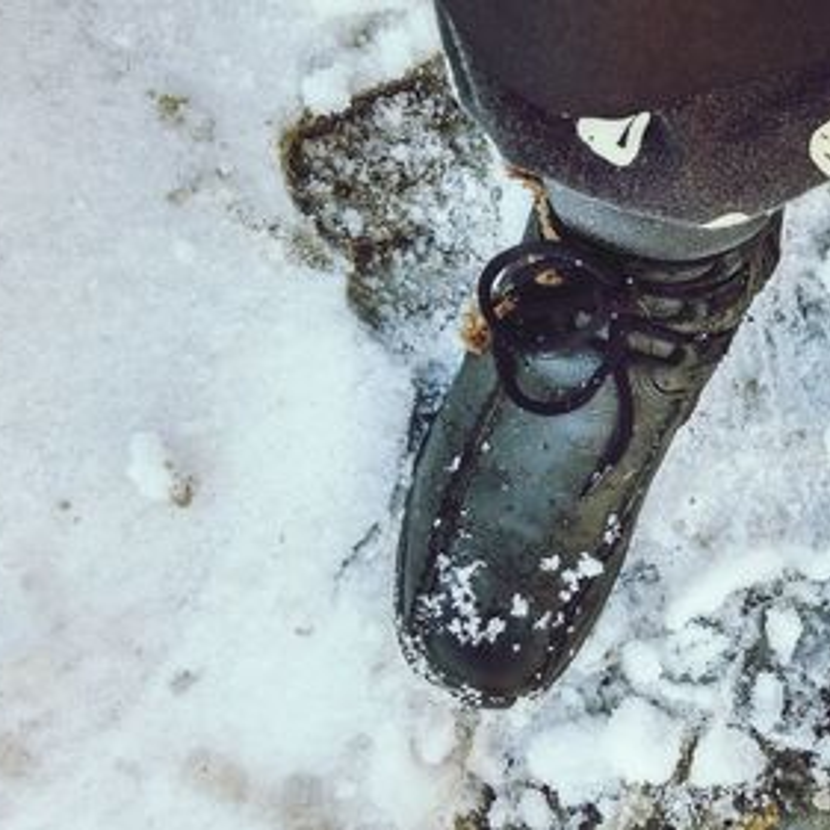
Which is nearer in depth, the spot at [544, 320] or the spot at [296, 60]?
The spot at [544, 320] and the spot at [296, 60] differ in depth, and the closer of them is the spot at [544, 320].

distance camera the black leather boot near [556, 453]
(in inches) A rough figure will do.
The distance between the lens and the black leather boot near [556, 453] is 35 inches.

how far between the spot at [255, 382] and the black leather boot near [556, 453]
(in inches) A rough figure will do.
The distance separating the spot at [255, 382] and the black leather boot near [556, 453] is roughly 7 inches.

What's the 3D distance the spot at [296, 60] to the spot at [33, 382]? (in inches) A rough figure will do.
Taking depth into account, the spot at [296, 60] and the spot at [33, 382] are 7 inches apart.

distance from camera to the spot at [255, 382]? (in inches) A rough figure will do.
The camera's distance to the spot at [255, 382] comes out to 38 inches.

Report the depth value at the spot at [33, 382]. (in inches) A rough figure will do.
The estimated depth of the spot at [33, 382] from the camera is 37 inches.

